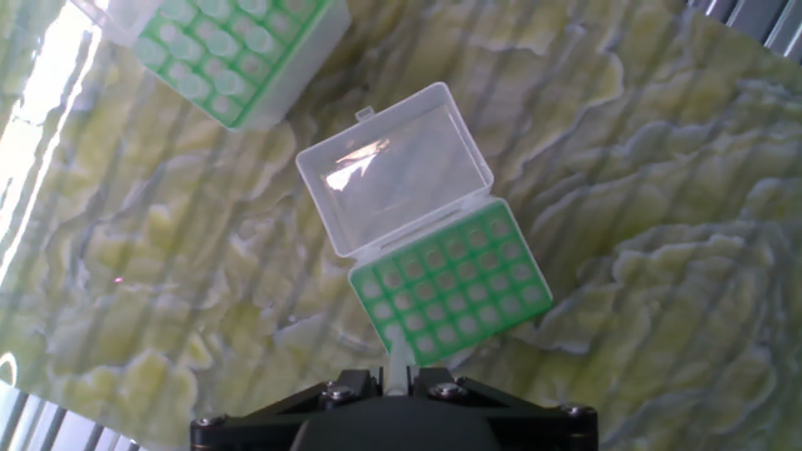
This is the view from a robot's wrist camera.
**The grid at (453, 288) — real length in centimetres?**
12.0

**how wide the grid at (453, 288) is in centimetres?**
8.2

